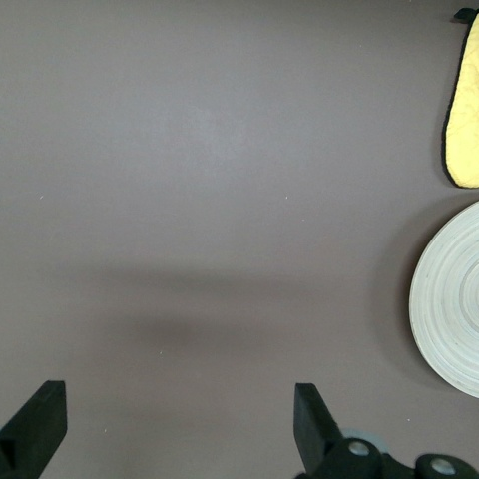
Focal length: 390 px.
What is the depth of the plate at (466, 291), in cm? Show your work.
Physical span: about 26.3 cm
Opposite edges: (466, 209), (466, 391)
Span in the image = 391 - 209 = 182 px
Depth = focal length * physical span / span in the image = 390 * 26.3 / 182 = 56.4 cm
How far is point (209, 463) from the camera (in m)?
0.588
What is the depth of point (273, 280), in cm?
55.4
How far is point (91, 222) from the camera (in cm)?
54.3
